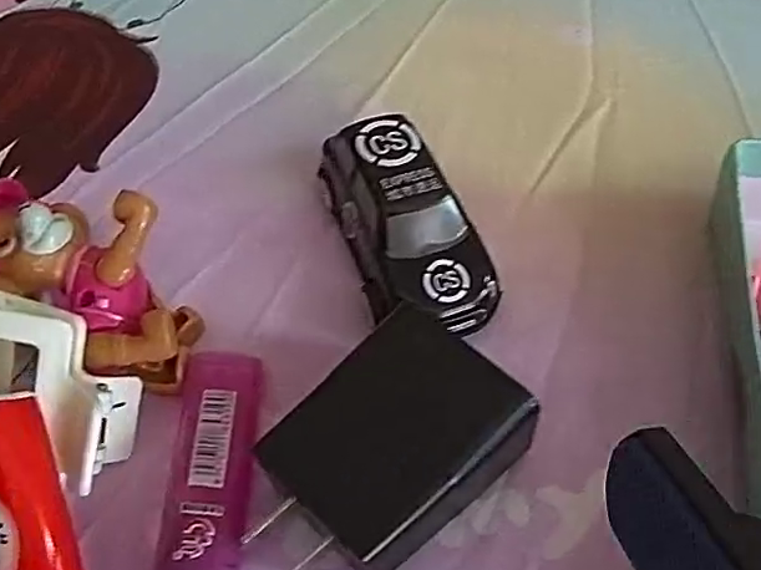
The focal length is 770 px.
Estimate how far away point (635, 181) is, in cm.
22.1
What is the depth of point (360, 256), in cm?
20.7
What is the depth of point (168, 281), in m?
0.219
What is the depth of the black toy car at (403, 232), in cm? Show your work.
Actual size: about 3.3 cm
Opposite edges: (350, 253), (463, 209)
Size in pixels = sqrt((463 - 350)^2 + (253 - 209)^2) = 121 px
Depth = focal length * actual size / size in pixels = 770 * 3.3 / 121 = 21.0 cm
